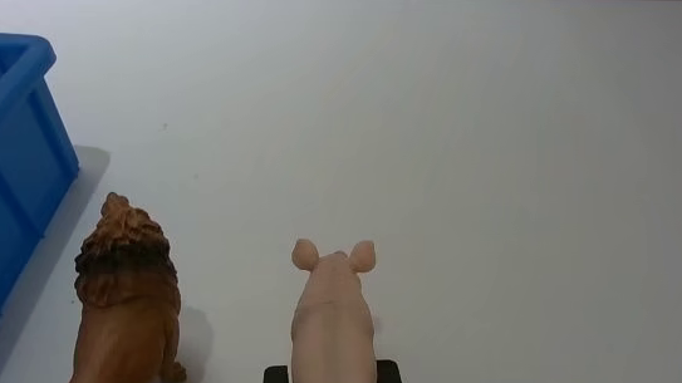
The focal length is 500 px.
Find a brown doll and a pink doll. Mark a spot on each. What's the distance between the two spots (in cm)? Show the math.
Brown doll: at (119, 354), depth ~ 15.4 cm
Pink doll: at (332, 359), depth ~ 15.5 cm
Difference across the image ~ 6.6 cm
Depth difference = 15.5 - 15.4 = 0.1 cm
Straight-line distance = sqrt(difference across the image**2 + depth difference**2) = sqrt(6.6**2 + 0.1**2) = 6.6 cm
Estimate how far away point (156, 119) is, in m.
0.319
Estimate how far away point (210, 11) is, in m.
0.412
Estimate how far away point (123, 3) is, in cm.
42.2
